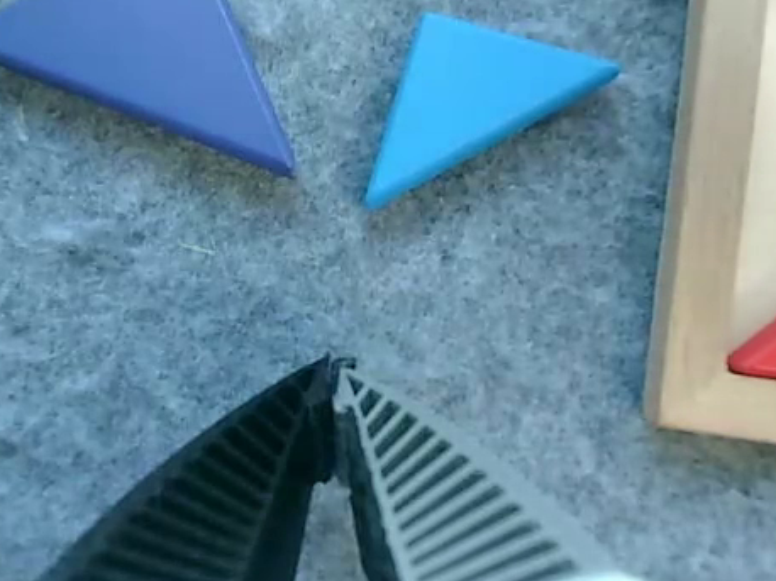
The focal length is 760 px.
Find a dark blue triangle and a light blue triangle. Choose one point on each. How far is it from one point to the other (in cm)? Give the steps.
Dark blue triangle: at (139, 41), depth ~ 13.0 cm
Light blue triangle: at (470, 92), depth ~ 12.6 cm
Difference across the image ~ 5.6 cm
Depth difference = 13.0 - 12.6 = 0.4 cm
Total distance = sqrt(difference across the image**2 + depth difference**2) = sqrt(5.6**2 + 0.4**2) = 5.6 cm
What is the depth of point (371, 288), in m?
0.134
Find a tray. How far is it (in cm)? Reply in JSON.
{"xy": [690, 202], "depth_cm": 12.3}
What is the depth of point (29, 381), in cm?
13.6
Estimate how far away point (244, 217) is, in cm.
13.6
